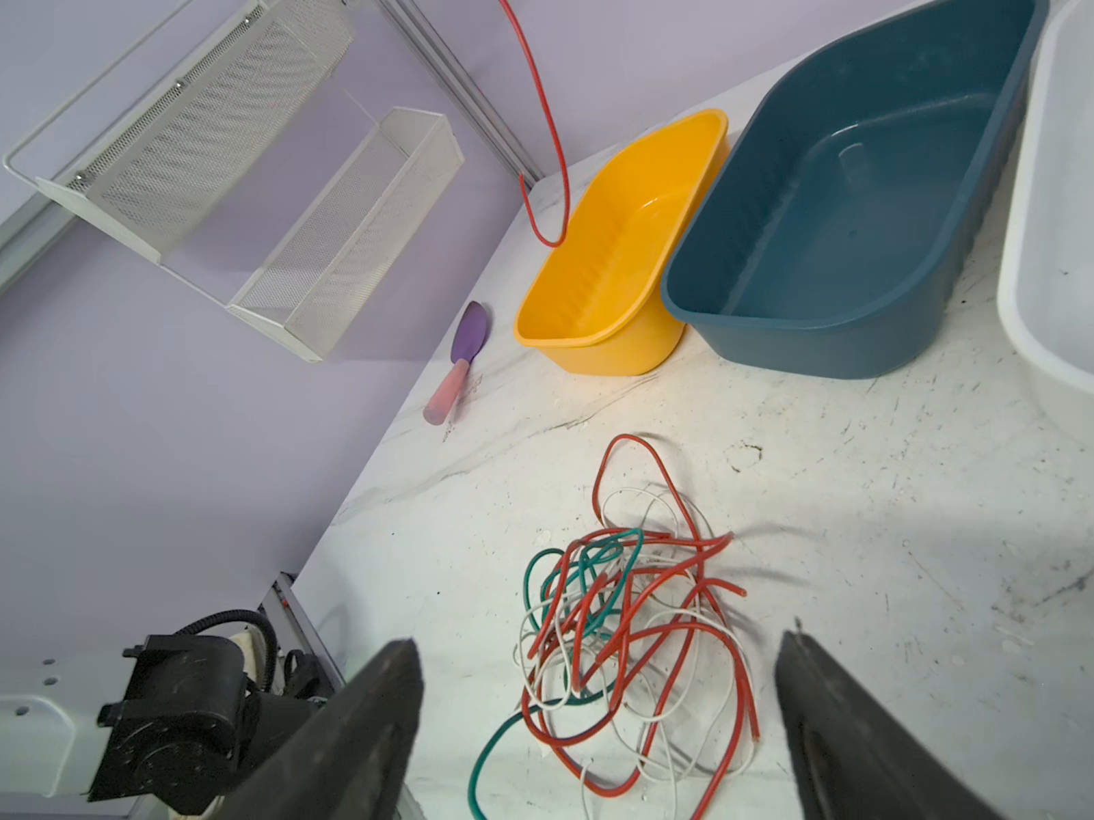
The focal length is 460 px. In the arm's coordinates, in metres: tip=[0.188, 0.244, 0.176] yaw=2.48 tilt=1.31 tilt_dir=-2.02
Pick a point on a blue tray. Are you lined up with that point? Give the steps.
Blue tray: at (817, 260)
Going straight down, the gripper lands at: (833, 763)
Gap right in the image ≈ 0.087 m, after correcting for the viewing angle (in raw pixels, the point is left of the landing spot)
Gap up in the image ≈ 0.261 m
Image right, in the arm's axes = (cos(yaw), sin(yaw)) = (cos(2.48), sin(2.48)) = (-0.789, 0.614)
Image up, in the arm's axes = (-sin(yaw), cos(yaw)) = (-0.614, -0.789)
Move = gap right × image right + gap up × image up = 0.087 × (-0.789, 0.614) + 0.261 × (-0.614, -0.789) = (-0.229, -0.153) m
New position = tip + move = (0.188, 0.244) + (-0.229, -0.153) = (-0.041, 0.091) m
Distance to move = √((-0.229)² + (-0.153)²) = 0.275 m
Lined up (within 0.02 m)? 0.275 ≥ 0.02, so no
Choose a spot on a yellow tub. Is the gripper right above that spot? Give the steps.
Yellow tub: at (603, 275)
Going straight down, the gripper lands at: (833, 763)
Gap right in the image ≈ -0.090 m
Gap up in the image ≈ 0.402 m
Image right, in the arm's axes = (cos(yaw), sin(yaw)) = (cos(2.48), sin(2.48)) = (-0.789, 0.614)
Image up, in the arm's axes = (-sin(yaw), cos(yaw)) = (-0.614, -0.789)
Move = gap right × image right + gap up × image up = -0.090 × (-0.789, 0.614) + 0.402 × (-0.614, -0.789) = (-0.176, -0.372) m
New position = tip + move = (0.188, 0.244) + (-0.176, -0.372) = (0.012, -0.128) m
Distance to move = √((-0.176)² + (-0.372)²) = 0.412 m
Lined up (within 0.02 m)? 0.412 ≥ 0.02, so no
